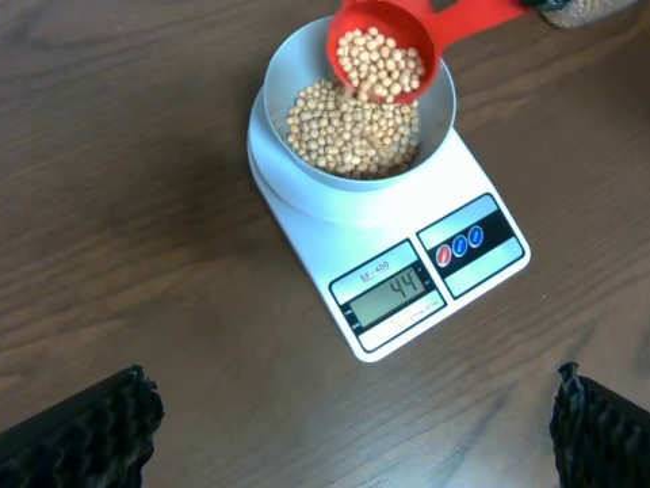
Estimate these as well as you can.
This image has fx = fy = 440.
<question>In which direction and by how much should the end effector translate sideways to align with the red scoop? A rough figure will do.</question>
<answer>Right by 4 cm.</answer>
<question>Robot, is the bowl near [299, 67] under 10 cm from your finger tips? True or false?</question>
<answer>False.</answer>
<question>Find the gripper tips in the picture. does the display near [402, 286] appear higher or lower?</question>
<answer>Higher.</answer>
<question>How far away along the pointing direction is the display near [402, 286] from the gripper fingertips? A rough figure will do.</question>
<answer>Around 20 cm.</answer>
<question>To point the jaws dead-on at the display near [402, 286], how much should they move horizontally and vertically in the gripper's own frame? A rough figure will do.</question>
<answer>Right by 3 cm, down by 9 cm.</answer>
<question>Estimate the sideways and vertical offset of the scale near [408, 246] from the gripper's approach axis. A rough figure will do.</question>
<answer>Right by 3 cm, down by 7 cm.</answer>
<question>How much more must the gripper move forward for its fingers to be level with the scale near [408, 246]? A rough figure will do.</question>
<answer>Around 21 cm.</answer>
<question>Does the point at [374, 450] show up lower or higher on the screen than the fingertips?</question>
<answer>Lower.</answer>
